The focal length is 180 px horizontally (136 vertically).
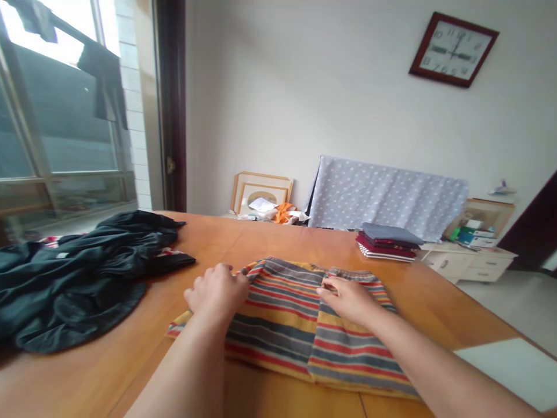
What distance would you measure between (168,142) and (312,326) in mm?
1459

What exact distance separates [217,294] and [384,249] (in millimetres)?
564

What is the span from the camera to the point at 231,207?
5.828 feet

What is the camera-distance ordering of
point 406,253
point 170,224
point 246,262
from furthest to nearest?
point 170,224 → point 406,253 → point 246,262

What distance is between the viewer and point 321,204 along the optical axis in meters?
1.43

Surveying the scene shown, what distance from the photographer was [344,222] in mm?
1499

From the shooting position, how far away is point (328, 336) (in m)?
0.30

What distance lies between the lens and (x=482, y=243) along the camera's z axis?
5.239 feet

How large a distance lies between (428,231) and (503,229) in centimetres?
106.9

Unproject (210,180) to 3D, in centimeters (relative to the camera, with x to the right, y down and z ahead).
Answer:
(-59.5, -33.3, 178.4)

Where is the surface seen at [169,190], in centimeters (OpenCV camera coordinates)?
(-73.7, -17.1, 141.8)

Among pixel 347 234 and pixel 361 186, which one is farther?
pixel 361 186

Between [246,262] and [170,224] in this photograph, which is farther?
[170,224]

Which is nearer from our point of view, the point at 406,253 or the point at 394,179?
the point at 406,253

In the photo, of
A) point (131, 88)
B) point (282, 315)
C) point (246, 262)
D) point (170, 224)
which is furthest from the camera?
point (131, 88)

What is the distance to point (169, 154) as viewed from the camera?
1.31m

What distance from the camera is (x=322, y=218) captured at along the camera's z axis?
4.873 feet

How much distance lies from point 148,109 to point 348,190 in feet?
4.60

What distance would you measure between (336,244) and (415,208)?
121.7cm

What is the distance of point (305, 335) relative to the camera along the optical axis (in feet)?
1.04

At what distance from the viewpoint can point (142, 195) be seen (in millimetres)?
1546

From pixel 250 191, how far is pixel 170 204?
1.965 ft

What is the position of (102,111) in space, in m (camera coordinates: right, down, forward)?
(-1.578, -1.185, 2.017)
